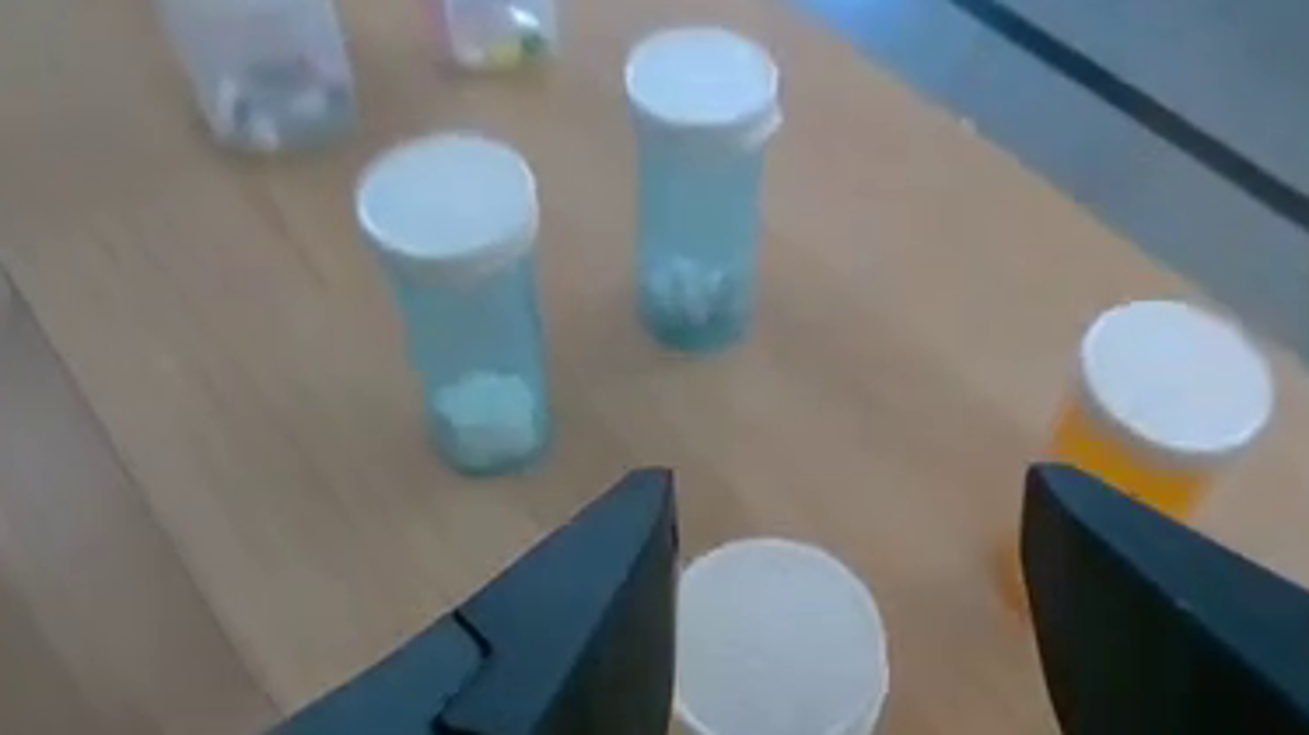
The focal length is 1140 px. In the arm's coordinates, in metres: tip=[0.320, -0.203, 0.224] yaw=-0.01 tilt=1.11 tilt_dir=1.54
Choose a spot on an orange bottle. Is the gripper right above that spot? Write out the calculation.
Orange bottle: at (768, 701)
Where the gripper would land: (843, 631)
Error right in the image ~ -0.008 m
Error up in the image ~ -0.008 m
Image right, in the arm's axes = (cos(yaw), sin(yaw)) = (cos(-0.01), sin(-0.01)) = (1.000, -0.010)
Image up, in the arm's axes = (-sin(yaw), cos(yaw)) = (0.010, 1.000)
Move = error right * image right + error up * image up = -0.008 * (1.000, -0.010) + (-0.008) * (0.010, 1.000) = (-0.008, -0.008) m
New position = tip + move = (0.320, -0.203) + (-0.008, -0.008) = (0.312, -0.211) m
Length of the move = sqrt((-0.008)**2 + (-0.008)**2) = 0.011 m
Lined up (within 0.02 m)? 0.011 < 0.02, so yes
